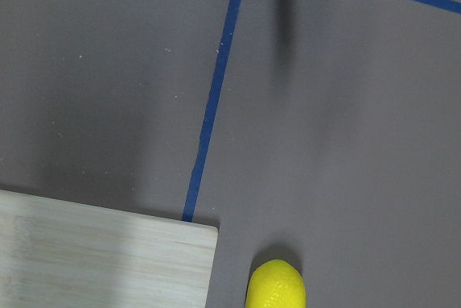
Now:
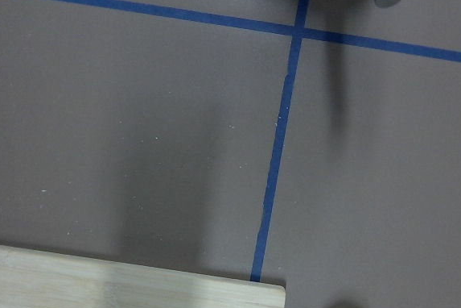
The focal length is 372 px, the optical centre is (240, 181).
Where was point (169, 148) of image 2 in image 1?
[95, 70]
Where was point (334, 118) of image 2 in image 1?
[280, 50]
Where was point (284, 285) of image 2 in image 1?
[217, 226]
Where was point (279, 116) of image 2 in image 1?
[221, 43]
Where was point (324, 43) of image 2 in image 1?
out of view
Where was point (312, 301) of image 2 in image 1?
[246, 243]
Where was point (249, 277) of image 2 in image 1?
[180, 217]
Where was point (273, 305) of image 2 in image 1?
[204, 245]
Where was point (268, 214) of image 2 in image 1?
[204, 150]
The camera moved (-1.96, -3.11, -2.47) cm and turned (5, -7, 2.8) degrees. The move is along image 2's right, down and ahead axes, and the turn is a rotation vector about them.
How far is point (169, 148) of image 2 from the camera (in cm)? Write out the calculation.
Same point in image 1: (95, 70)
Lens distortion: small
With the camera's turn undone = (95, 70) rotated by (-5, 7, -2.8) degrees = (143, 114)
Disparity in y = 114 − 148 = -34 px
Pixels from centre = 114 − 181 = -67 px
Depth = (focal length × move down − pixels from centre × move ahead) / disparity = (372 × (-3.11) − (-67) × (-2.47)) / (-34) = (-1156.92 − 165.49) / (-34) = -1322.41 / (-34) = 38.9 cm
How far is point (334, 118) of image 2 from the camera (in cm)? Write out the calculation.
Same point in image 1: (280, 50)
Lens distortion: small
With the camera's turn undone = (280, 50) rotated by (-5, 7, -2.8) degrees = (319, 80)
Disparity in y = 80 − 118 = -38 px
Pixels from centre = 80 − 181 = -101 px
Depth = (focal length × move down − pixels from centre × move ahead) / disparity = (372 × (-3.11) − (-101) × (-2.47)) / (-38) = (-1156.92 − 249.47) / (-38) = -1406.39 / (-38) = 37.0 cm
